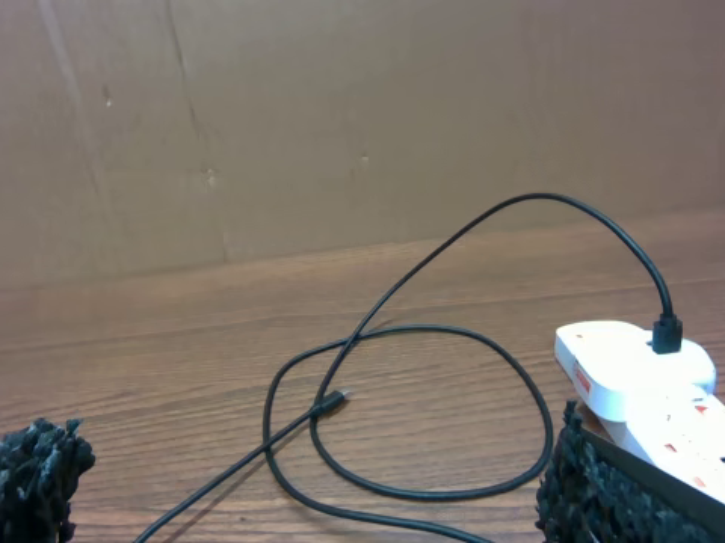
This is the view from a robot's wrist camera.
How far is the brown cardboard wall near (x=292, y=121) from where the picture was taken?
The camera is 0.572 m from the brown cardboard wall near (x=292, y=121).
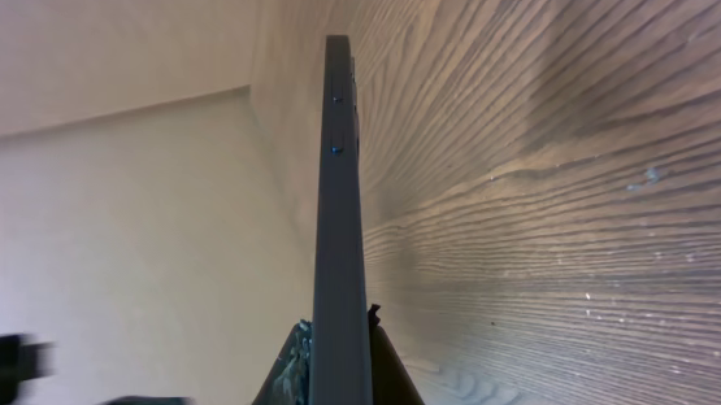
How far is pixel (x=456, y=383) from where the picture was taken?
The camera is 0.431 m from pixel (x=456, y=383).
